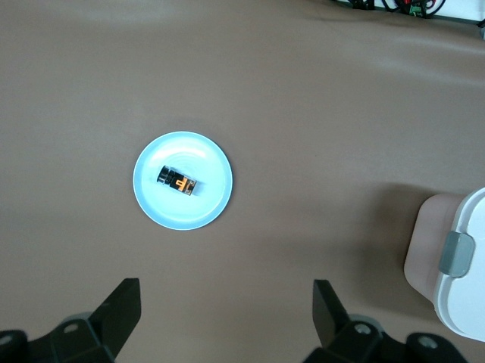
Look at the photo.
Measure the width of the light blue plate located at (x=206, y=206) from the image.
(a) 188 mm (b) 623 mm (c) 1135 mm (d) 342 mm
a
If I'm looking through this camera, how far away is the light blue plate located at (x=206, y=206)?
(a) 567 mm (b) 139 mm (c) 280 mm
a
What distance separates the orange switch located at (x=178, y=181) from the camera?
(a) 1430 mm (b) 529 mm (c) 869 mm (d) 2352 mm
b
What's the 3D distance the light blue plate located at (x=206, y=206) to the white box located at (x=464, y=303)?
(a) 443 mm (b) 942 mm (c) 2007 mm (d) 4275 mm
a
